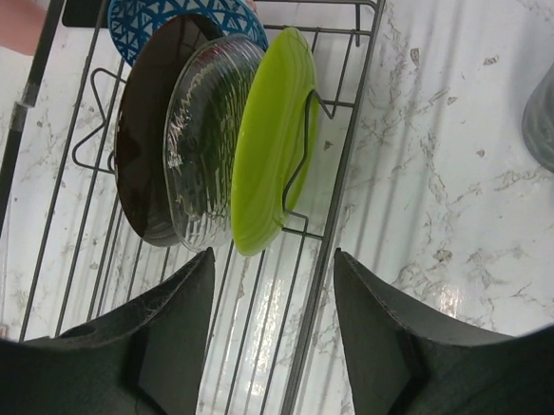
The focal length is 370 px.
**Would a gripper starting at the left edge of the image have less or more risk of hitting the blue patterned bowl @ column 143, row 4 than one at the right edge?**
more

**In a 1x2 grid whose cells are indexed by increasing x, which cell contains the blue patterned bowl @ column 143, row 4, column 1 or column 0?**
column 0

